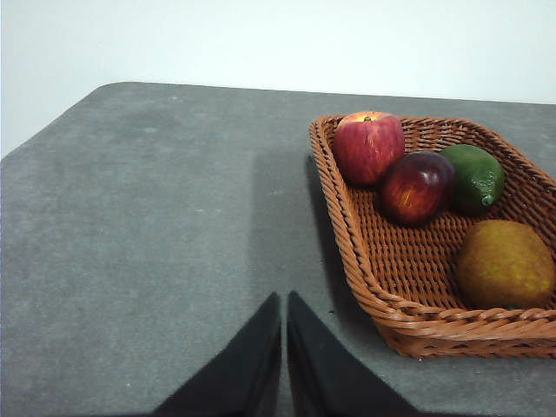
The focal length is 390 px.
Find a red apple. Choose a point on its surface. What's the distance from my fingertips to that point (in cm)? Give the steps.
Where the fingertips would meet: at (287, 303), depth ≈ 12.3 cm
Red apple: at (367, 145), depth ≈ 36.4 cm
Forward = object depth − fingertip depth = 36.4 − 12.3 = 24.1 cm
Right of the fingertips ≈ 7.6 cm
Down from the fingertips ≈ -8.8 cm
Total distance = √(forward² + right² + down²) = √(24.1² + 7.6² + (-8.8)²) = 26.8 cm
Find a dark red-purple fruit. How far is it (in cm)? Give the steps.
Pixel: (415, 186)
Edge pixels: (388, 214), (448, 159)
Span in the image = √((448 − 388)² + (214 − 159)²) = 81 px
Real span ≈ 6.8 cm
Depth = focal length × real span / span in the image = 390 × 6.8 / 81 = 32.7 cm
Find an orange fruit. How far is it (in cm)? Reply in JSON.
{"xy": [506, 263], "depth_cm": 24.9}
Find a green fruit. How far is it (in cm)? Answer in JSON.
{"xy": [473, 176], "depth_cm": 34.5}
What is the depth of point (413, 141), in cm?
44.1
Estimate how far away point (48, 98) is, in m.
0.683
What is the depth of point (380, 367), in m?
0.240
